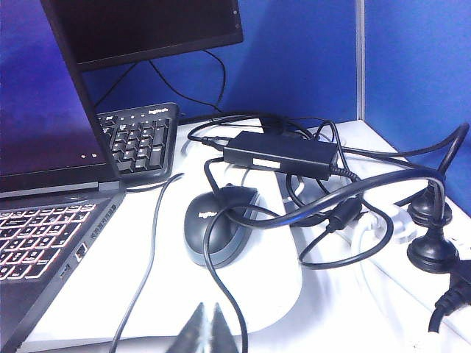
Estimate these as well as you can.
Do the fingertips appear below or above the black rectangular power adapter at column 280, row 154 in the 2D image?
below
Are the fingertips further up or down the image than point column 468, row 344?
up
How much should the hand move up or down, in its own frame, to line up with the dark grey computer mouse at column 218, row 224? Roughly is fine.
down: 4 inches
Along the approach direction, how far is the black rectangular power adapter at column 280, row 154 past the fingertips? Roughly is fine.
12 inches
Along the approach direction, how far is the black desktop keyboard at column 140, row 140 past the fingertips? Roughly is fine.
14 inches
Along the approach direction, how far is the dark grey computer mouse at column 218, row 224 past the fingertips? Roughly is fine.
6 inches
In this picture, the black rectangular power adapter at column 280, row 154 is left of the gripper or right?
right
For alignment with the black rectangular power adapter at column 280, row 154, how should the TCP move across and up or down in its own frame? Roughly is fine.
right: 2 inches and down: 4 inches
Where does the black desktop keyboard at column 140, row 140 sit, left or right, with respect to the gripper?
left
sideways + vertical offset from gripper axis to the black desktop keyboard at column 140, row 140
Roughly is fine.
left: 5 inches and down: 5 inches
